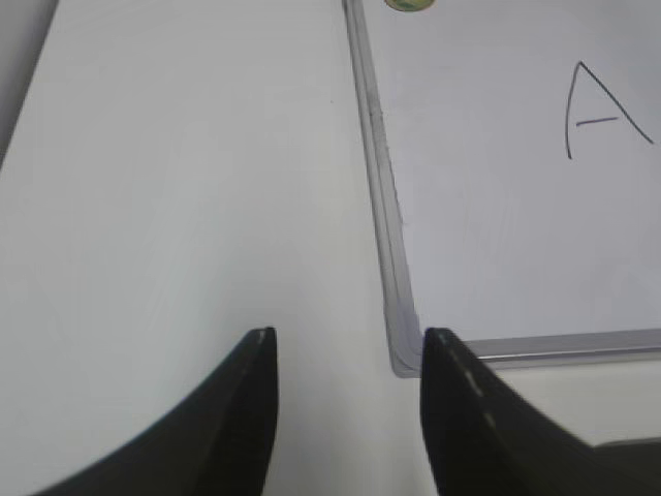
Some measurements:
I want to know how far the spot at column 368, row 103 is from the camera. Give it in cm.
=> 46.5 centimeters or so.
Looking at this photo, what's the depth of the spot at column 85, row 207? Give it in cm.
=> 42.2 centimeters from the camera.
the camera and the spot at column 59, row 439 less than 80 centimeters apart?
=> yes
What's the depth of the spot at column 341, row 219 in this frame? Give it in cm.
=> About 40.1 centimeters.
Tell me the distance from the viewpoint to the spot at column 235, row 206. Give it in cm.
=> I'd estimate 41.4 centimeters.
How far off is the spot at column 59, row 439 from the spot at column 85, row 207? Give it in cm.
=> approx 18.3 centimeters
